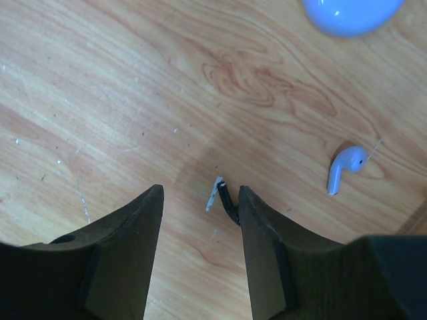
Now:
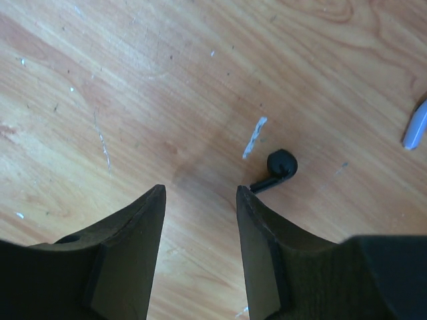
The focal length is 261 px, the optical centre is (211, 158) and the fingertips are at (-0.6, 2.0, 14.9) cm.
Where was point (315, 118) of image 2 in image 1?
[260, 175]
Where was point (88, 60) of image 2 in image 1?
[74, 138]
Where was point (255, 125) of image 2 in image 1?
[213, 183]
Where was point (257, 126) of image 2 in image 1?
[215, 184]
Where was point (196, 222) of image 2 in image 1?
[171, 272]
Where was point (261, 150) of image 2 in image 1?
[220, 203]
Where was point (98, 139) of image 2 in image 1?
[80, 202]
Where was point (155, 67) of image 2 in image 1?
[130, 141]
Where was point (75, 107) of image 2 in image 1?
[60, 176]
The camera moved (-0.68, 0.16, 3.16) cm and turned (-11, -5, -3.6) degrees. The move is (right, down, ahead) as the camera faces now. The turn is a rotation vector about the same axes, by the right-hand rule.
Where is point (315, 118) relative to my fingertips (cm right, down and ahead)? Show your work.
In image 1: (260, 175)
Lens distortion: small
Corrected for the turn = (260, 175) rotated by (11, 5, 3.6) degrees = (285, 128)
Disparity in x = 285 - 315 = -30 px
Pixels from centre = 285 - 211 = 74 px
Depth = (focal length × move right - pixels from centre × move ahead) / disparity = (261 × (-0.68) - 74 × 3.16) / (-30) = (-177.48 - 233.84) / (-30) = -411.32 / (-30) = 13.7 cm
Right of the camera = (x - centre x) × depth / focal length = (315 - 211) × 13.7 / 261 = 5.5 cm
Down from the camera = (y - centre y) × depth / focal length = (118 - 158) × 13.7 / 261 = -2.1 cm
From the fingertips = (right, down, depth) - fingertips = (5.5, -2.1, 13.7) - (-0.6, 2.0, 14.9) = (6.1, -4.1, -1.2) cm
Between the fingers? no
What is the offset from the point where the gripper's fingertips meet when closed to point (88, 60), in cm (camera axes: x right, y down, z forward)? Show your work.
In image 1: (74, 138)
Lens distortion: small
Corrected for the turn = (74, 138) rotated by (11, 5, 3.6) degrees = (101, 80)
Disparity in y = 80 - 60 = 20 px
Pixels from centre = 80 - 158 = -78 px
Depth = (focal length × move down - pixels from centre × move ahead) / disparity = (261 × 0.16 - (-78) × 3.16) / 20 = (41.76 - (-246.48)) / 20 = 288.24 / 20 = 14.4 cm
Right of the camera = (x - centre x) × depth / focal length = (88 - 211) × 14.4 / 261 = -6.8 cm
Down from the camera = (y - centre y) × depth / focal length = (60 - 158) × 14.4 / 261 = -5.4 cm
From the fingertips = (right, down, depth) - fingertips = (-6.8, -5.4, 14.4) - (-0.6, 2.0, 14.9) = (-6.2, -7.4, -0.5) cm
Between the fingers? no
